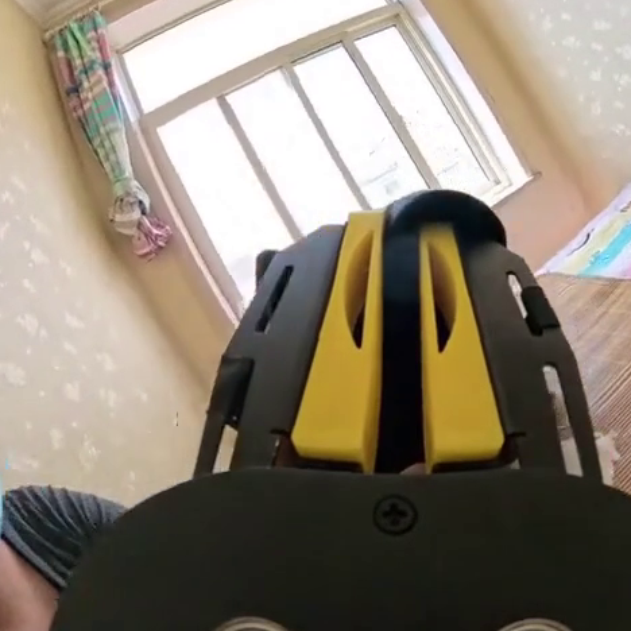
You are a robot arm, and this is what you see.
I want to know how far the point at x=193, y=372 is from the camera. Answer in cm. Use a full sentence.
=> Relative to the camera, the point at x=193, y=372 sits at a depth of 181.1 cm.
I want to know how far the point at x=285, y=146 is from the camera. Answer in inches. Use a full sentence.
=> The depth of the point at x=285, y=146 is 73.4 in.
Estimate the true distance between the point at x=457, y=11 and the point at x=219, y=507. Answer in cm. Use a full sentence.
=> The estimated distance from the point at x=219, y=507 to the point at x=457, y=11 is 235.3 cm.
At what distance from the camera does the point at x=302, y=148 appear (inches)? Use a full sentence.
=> The estimated depth of the point at x=302, y=148 from the camera is 73.4 in.
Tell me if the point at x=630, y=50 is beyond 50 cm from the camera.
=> Yes
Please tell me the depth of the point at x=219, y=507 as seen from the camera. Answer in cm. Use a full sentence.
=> The point at x=219, y=507 sits 5.6 cm from the camera.
